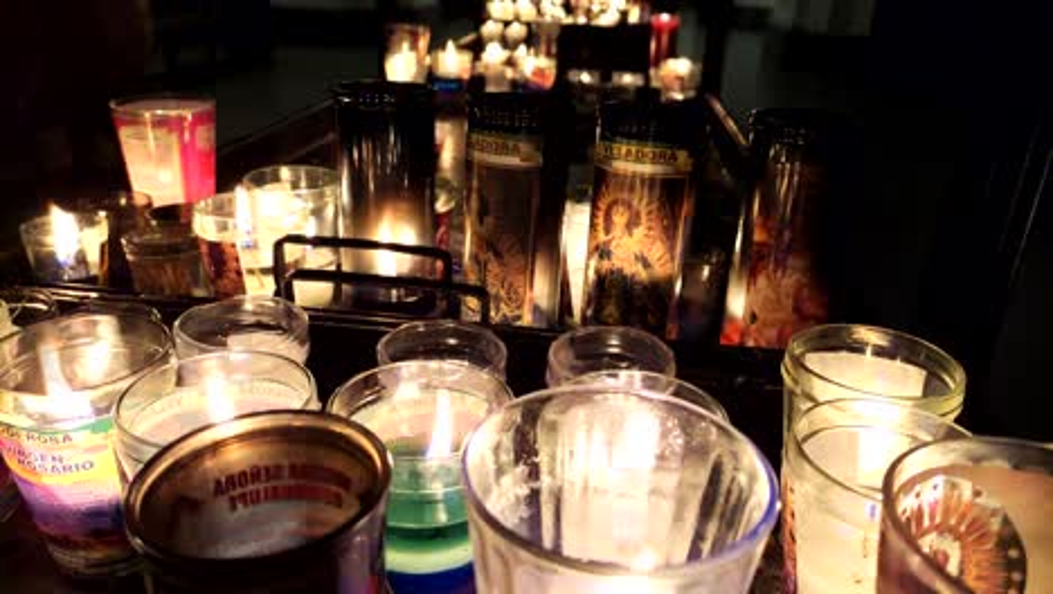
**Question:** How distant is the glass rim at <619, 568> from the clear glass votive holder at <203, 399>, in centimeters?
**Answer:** Approx. 17.6 cm.

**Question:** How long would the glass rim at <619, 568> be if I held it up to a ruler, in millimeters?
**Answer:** Approx. 75 mm.

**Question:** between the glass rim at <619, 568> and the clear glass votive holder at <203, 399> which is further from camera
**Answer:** The clear glass votive holder.

